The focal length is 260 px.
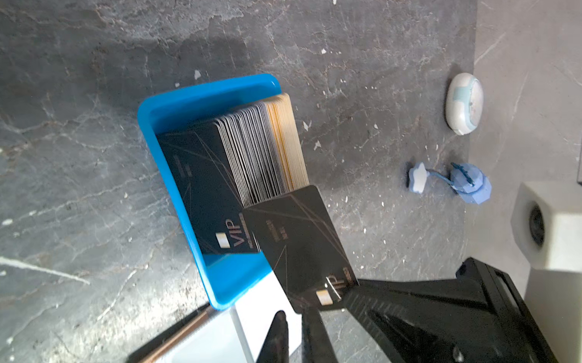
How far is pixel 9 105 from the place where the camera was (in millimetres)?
132

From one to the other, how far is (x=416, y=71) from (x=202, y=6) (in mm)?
335

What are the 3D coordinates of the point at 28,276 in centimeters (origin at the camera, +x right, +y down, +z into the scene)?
(-14.3, 4.9, 14.5)

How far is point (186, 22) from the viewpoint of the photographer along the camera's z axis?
7.07 inches

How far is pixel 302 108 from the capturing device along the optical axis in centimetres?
25.5

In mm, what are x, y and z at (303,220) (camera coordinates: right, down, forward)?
(8, 22, 155)

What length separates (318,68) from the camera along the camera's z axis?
262mm

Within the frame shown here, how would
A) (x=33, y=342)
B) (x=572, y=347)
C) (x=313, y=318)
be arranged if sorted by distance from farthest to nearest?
(x=33, y=342) → (x=572, y=347) → (x=313, y=318)

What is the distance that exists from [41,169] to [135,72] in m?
0.073

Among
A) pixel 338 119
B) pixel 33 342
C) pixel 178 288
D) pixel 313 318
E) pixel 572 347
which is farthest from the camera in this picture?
pixel 338 119

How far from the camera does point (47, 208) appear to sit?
146mm

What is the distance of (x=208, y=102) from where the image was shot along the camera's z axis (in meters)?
0.161

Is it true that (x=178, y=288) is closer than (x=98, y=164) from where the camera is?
No

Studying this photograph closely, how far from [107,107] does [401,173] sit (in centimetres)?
37.0

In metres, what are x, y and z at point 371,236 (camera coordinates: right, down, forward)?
(0.112, 0.072, 0.358)

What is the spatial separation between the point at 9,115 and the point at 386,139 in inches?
14.05

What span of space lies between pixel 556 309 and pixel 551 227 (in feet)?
0.159

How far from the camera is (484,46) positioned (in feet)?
1.900

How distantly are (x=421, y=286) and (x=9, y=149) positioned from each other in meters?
0.237

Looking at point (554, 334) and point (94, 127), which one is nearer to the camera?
point (554, 334)

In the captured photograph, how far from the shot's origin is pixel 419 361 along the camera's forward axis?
157mm

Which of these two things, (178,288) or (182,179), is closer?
(182,179)

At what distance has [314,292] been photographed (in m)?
0.173
